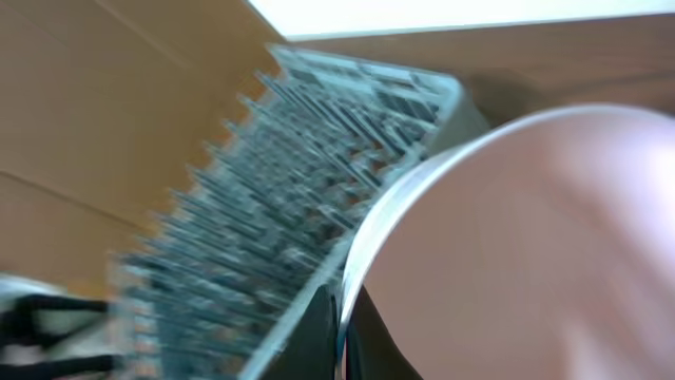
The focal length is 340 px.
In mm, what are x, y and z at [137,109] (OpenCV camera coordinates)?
(-412, -166, 713)

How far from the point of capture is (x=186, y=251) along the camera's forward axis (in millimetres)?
563

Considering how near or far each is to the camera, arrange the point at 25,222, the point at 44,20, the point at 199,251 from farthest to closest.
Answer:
the point at 25,222 → the point at 44,20 → the point at 199,251

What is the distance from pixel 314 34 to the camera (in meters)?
0.765

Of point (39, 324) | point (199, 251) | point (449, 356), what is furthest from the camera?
point (199, 251)

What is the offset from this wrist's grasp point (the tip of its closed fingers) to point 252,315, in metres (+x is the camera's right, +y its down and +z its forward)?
(-0.108, 0.133, 0.358)

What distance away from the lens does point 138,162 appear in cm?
74.1

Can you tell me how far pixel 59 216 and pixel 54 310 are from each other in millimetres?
500

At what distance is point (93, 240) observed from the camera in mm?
748

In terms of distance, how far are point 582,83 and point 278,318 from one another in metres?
0.420

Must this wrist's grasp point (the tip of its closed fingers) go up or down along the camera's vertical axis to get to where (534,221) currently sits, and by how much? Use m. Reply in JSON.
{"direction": "up", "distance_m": 0.022}

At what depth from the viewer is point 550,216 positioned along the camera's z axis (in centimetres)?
13.6

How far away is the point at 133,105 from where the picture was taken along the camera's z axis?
70.7 centimetres

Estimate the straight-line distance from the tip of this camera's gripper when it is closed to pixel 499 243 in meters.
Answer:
0.080

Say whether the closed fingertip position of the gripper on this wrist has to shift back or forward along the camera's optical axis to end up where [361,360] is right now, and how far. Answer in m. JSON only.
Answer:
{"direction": "back", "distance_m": 0.034}

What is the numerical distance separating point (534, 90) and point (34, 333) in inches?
21.24

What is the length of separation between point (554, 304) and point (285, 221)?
0.400 m

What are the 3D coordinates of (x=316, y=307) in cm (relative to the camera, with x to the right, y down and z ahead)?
(-0.4, 2.8, 7.9)

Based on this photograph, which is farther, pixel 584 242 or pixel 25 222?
pixel 25 222

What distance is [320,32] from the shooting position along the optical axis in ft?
2.451

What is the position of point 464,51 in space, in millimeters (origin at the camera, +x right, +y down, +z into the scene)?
(176, -185, 460)

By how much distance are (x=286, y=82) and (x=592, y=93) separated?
1.610 feet

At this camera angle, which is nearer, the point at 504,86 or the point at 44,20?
the point at 504,86

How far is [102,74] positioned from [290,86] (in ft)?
1.237

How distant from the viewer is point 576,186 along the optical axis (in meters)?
0.130

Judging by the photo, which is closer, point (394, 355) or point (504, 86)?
point (394, 355)

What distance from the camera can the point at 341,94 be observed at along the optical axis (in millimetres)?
529
